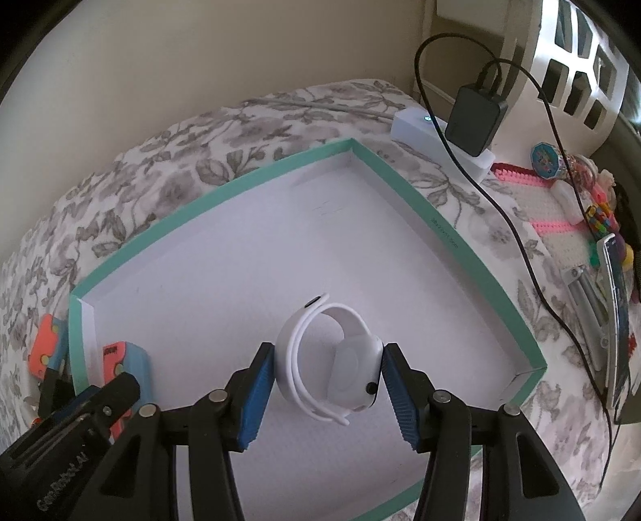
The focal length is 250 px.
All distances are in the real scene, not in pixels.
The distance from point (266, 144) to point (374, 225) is 15 centimeters.
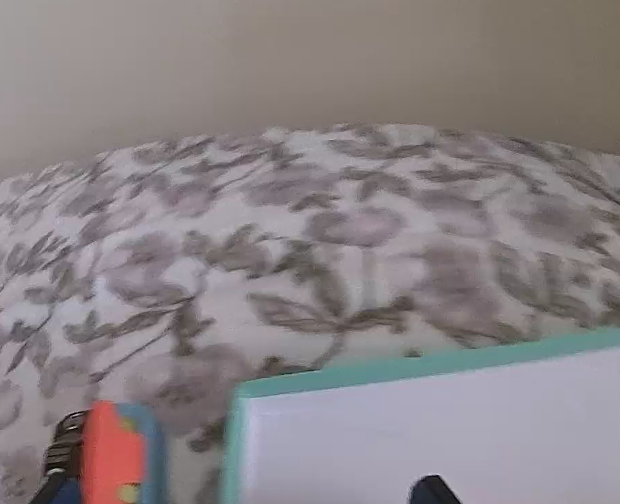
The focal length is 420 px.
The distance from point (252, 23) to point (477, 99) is 24 centimeters.
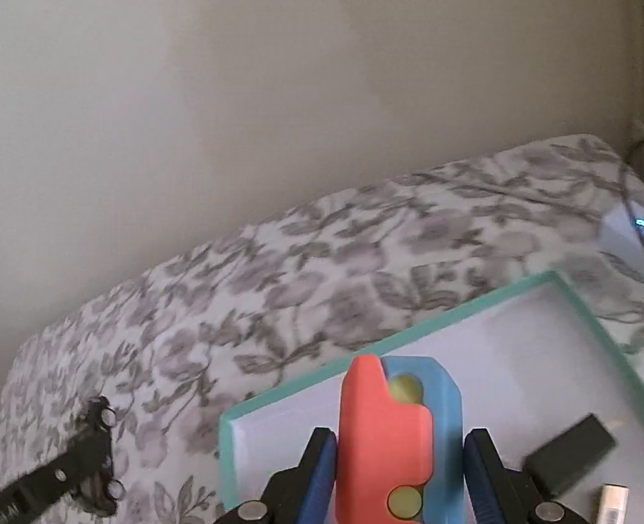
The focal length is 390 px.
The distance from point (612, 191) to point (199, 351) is 48 centimeters.
